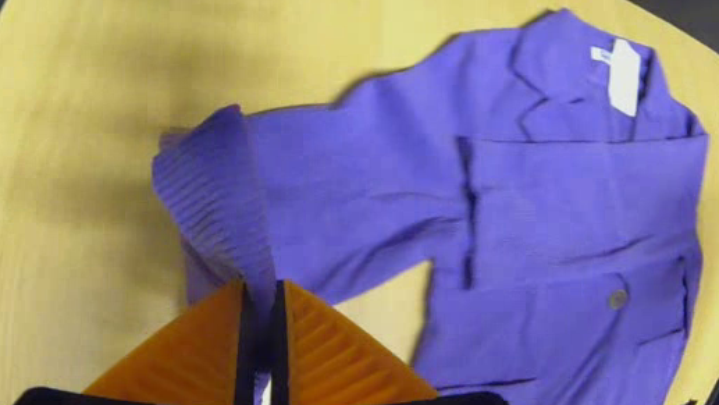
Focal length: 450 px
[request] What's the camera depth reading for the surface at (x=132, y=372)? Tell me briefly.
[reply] Around 3.5 in.
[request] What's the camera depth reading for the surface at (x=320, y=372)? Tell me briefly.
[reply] Close to 4.0 in.
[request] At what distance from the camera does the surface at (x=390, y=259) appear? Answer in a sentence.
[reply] The surface at (x=390, y=259) sits about 13.3 in away.
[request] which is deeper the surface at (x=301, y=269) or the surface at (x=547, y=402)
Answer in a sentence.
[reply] The surface at (x=547, y=402) is the farther one.
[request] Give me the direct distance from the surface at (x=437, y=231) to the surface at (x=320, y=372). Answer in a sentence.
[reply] They're about 10.5 in apart.
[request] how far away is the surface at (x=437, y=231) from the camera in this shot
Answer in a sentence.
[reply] The camera is 14.1 in from the surface at (x=437, y=231).
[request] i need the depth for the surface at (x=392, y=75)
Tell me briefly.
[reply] Estimated at 14.0 in.
